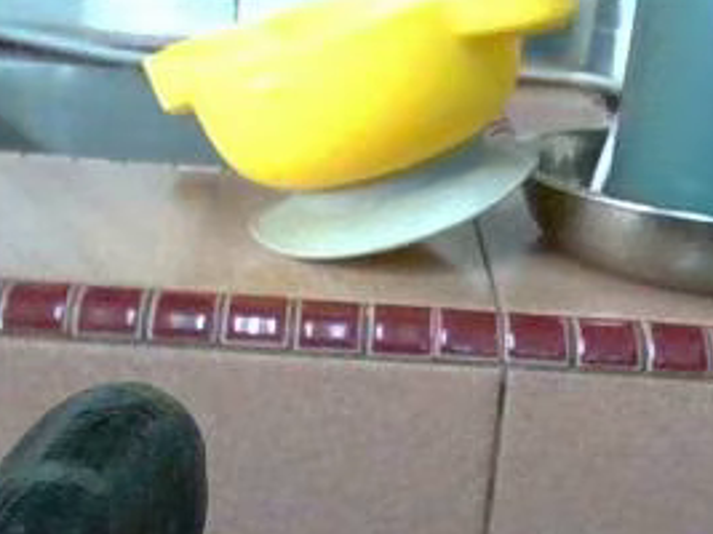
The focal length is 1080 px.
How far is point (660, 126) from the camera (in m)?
0.325
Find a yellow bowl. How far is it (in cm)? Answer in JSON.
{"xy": [335, 92], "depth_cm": 29.9}
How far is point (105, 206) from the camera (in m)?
0.370
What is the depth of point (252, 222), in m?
0.362
